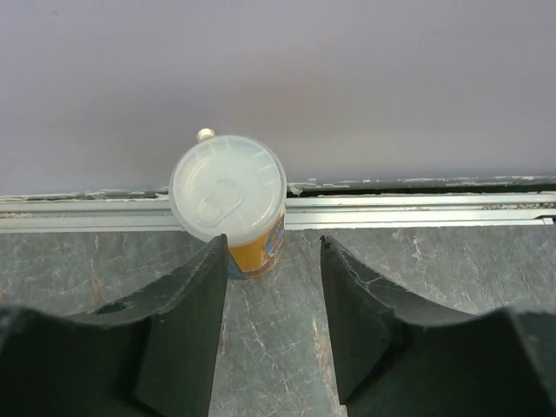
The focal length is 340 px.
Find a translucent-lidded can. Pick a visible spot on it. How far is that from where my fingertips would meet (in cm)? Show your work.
Where the fingertips would meet: pixel (273, 248), depth ~ 14.9 cm
Translucent-lidded can: pixel (228, 182), depth ~ 18.8 cm
Ahead = object depth - fingertip depth = 18.8 - 14.9 = 3.9 cm
Right of the fingertips ~ -2.5 cm
Down from the fingertips ~ -3.2 cm
Straight-line distance = sqrt(ahead**2 + right**2 + down**2) = sqrt(3.9**2 + (-2.5)**2 + (-3.2)**2) = 5.6 cm
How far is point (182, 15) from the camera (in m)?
0.173
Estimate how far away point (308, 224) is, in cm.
34.6
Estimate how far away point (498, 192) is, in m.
0.400
